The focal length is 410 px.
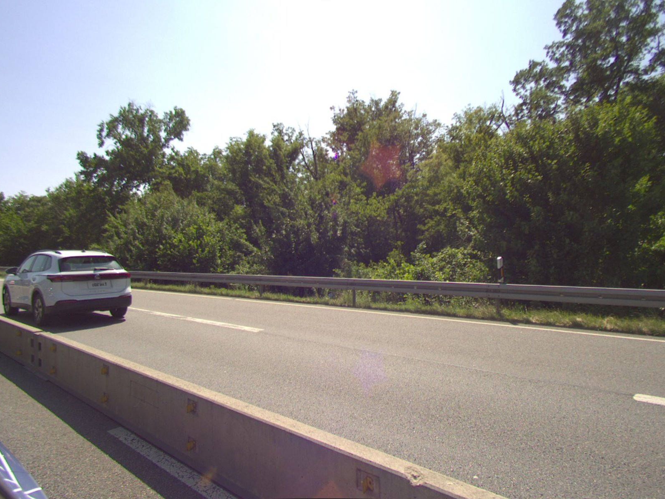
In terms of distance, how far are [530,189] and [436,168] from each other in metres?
15.8

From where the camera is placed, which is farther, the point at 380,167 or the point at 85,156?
the point at 85,156

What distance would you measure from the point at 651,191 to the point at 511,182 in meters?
3.48

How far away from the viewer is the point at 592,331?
7602 mm

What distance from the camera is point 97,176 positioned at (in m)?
45.7

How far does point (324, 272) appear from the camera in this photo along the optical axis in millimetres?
18035

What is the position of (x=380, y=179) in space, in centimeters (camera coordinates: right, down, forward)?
(303, -434, 2654)

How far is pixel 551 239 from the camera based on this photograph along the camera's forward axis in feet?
38.4

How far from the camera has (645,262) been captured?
1281 cm

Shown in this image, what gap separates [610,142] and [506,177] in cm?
280

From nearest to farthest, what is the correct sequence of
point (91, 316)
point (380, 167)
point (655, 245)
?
point (91, 316), point (655, 245), point (380, 167)

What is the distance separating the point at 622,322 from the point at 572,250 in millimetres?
3284

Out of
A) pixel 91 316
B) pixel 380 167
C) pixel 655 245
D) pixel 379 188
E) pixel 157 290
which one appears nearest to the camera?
pixel 91 316

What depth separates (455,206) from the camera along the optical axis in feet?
75.6

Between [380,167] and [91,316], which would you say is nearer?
[91,316]

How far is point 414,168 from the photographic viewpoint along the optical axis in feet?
103

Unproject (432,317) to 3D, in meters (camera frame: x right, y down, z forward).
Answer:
(2.30, 1.53, 9.60)

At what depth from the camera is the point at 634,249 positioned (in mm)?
10663

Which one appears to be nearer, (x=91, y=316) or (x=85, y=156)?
(x=91, y=316)

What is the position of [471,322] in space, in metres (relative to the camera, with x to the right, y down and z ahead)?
(2.96, 1.51, 8.92)

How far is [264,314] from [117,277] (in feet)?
12.9

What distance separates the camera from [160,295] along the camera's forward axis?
804 centimetres

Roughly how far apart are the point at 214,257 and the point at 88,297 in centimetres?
1576
